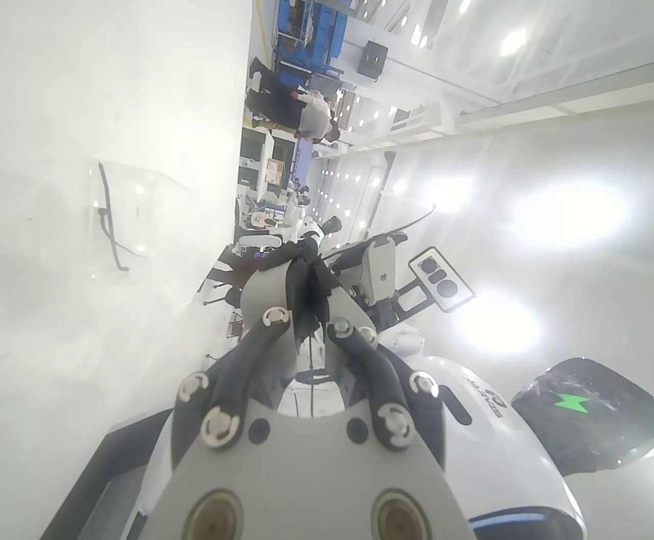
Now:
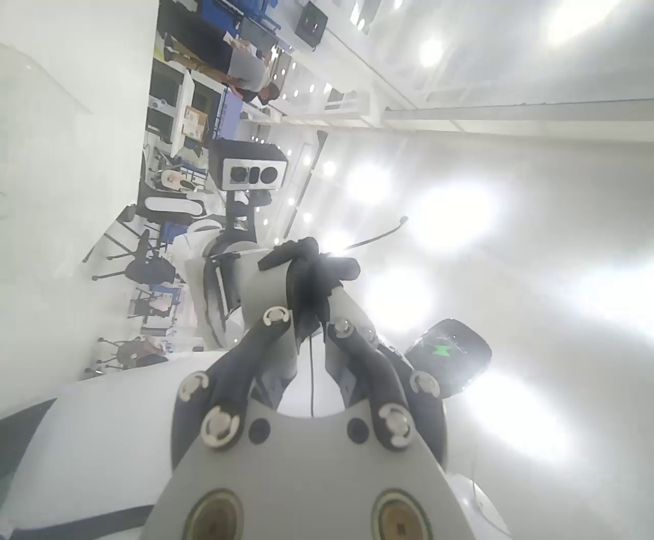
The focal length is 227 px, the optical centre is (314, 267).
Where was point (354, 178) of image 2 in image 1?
[429, 191]
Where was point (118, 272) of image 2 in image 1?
[220, 298]
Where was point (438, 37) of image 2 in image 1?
[518, 24]
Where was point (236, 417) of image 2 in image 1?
on the gripper
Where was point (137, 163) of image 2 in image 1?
[232, 212]
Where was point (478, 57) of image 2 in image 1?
[583, 25]
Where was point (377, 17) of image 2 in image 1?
[441, 29]
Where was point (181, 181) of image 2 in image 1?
[265, 219]
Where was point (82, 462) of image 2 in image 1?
hidden
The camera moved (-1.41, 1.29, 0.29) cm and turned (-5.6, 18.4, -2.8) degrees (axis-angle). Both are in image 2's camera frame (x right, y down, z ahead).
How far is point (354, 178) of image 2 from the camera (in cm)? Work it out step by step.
Same point in image 1: (429, 191)
Lens distortion: small
Corrected for the turn = (429, 191) rotated by (5.6, -18.4, 2.8) degrees = (354, 178)
Disparity in x = 354 - 354 = 0 px, too small to triangulate
Depth ≈ 544.4 cm
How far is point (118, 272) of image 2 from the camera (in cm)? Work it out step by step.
Same point in image 1: (220, 298)
Lens distortion: small
Corrected for the turn = (220, 298) rotated by (5.6, -18.4, 2.8) degrees = (118, 272)
Disparity in x = 118 - 118 = 0 px, too small to triangulate
Depth ≈ 307.5 cm
